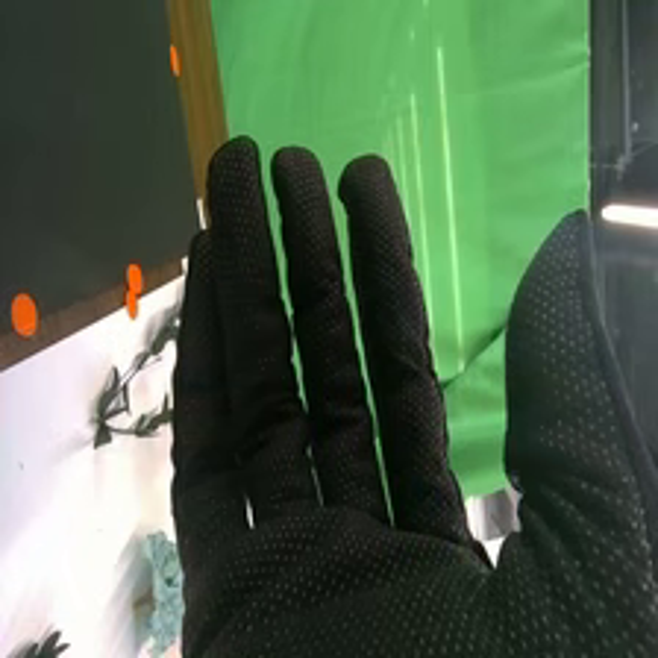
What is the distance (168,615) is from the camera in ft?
0.778

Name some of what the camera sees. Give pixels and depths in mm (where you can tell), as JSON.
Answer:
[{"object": "pale blue flower", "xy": [165, 580], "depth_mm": 237}, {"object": "dark leafy stem", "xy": [110, 398]}]
